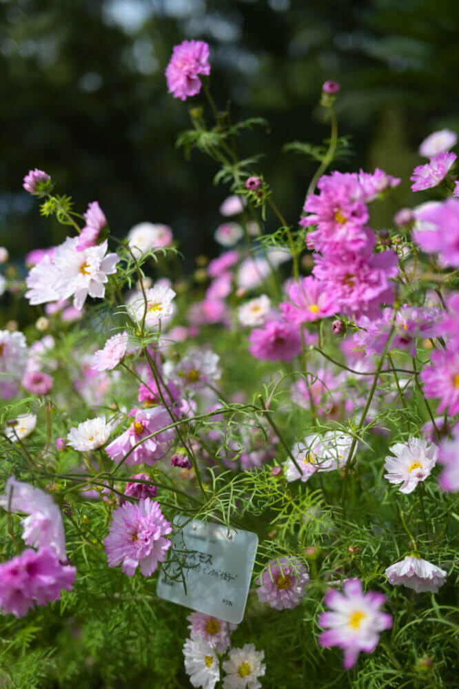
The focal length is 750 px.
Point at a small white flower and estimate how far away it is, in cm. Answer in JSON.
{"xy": [416, 574], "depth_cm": 74.5}
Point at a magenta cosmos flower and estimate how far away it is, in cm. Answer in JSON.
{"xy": [353, 621], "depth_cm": 56.7}
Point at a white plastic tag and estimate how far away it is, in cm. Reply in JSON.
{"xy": [209, 568], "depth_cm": 81.3}
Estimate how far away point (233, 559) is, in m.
0.802
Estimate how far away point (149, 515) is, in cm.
73.5
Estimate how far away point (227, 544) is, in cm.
81.3
